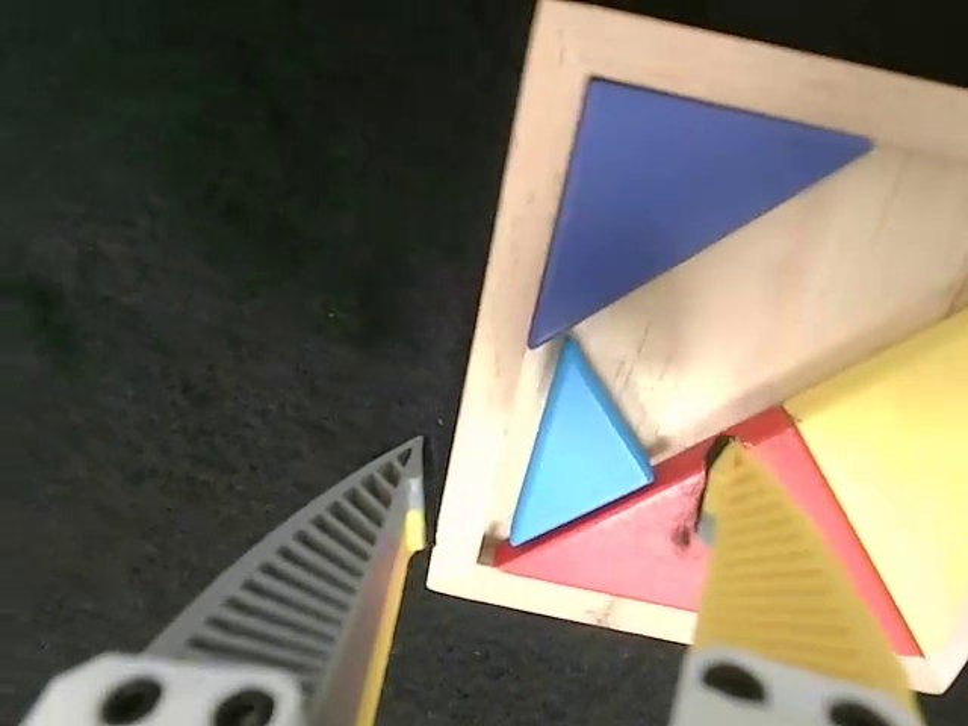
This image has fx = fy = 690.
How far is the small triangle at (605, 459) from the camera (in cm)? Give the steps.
Real span ≈ 2.4 cm
Edge pixels: (535, 439), (652, 473)
Span in pixels = sqrt((652 - 535)^2 + (473 - 439)^2) = 122 px
Depth = focal length * real span / span in pixels = 690 * 2.4 / 122 = 13.6 cm
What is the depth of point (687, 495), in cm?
13.9
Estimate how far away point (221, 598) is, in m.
0.086
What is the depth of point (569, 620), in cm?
16.1
